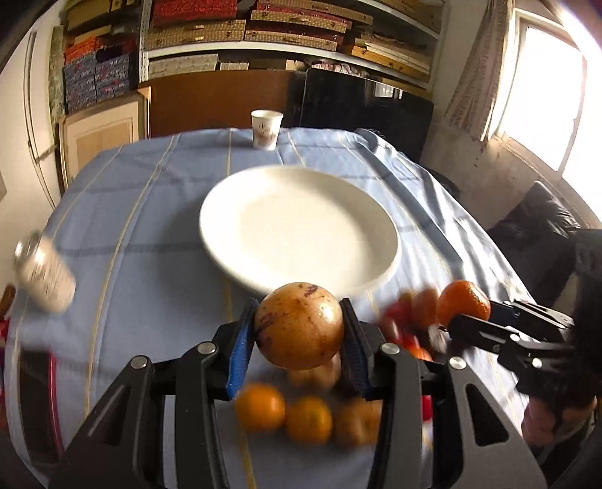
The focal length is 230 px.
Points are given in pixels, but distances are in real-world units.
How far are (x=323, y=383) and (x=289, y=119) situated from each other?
1358 millimetres

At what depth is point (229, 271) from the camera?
20.6cm

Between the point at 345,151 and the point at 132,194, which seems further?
the point at 345,151

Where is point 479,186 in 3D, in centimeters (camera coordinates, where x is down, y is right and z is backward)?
(-41.1, 120.4, -114.1)

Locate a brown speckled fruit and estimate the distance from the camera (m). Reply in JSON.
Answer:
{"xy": [300, 325], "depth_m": 0.093}

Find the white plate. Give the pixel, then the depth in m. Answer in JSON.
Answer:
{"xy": [225, 259], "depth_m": 0.227}

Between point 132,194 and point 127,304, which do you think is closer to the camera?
point 127,304

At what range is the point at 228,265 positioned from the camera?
210 millimetres

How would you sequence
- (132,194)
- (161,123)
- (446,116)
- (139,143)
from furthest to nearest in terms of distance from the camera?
1. (446,116)
2. (161,123)
3. (139,143)
4. (132,194)

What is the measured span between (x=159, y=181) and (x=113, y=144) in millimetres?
1020

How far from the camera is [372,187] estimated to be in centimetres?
44.6

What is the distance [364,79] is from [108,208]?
1.394 metres

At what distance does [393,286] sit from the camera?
0.273 metres

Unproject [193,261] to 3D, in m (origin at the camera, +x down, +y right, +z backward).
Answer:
(0.016, -0.123, -0.255)

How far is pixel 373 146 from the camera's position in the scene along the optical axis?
60.6cm

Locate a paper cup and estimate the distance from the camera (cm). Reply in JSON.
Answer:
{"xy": [266, 129], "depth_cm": 46.5}

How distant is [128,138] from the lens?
900 mm

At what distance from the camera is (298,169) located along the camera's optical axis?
0.375 m

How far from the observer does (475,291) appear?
129mm

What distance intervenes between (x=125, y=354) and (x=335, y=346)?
0.673 ft
